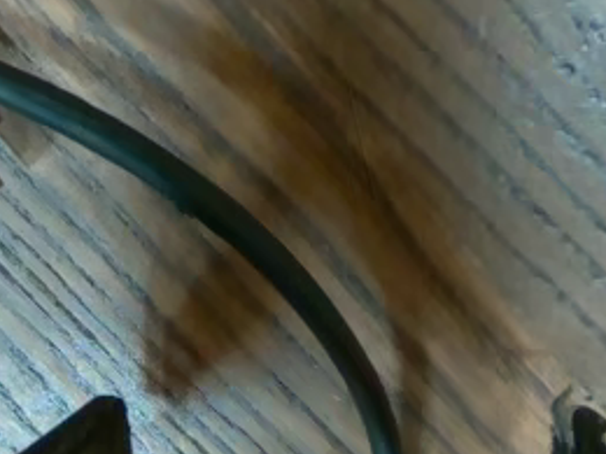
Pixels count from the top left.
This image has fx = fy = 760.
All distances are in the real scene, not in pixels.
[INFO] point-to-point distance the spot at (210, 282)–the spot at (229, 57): 3.1 cm.
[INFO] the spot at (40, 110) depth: 9.2 cm.
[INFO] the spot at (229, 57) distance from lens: 9.5 cm.
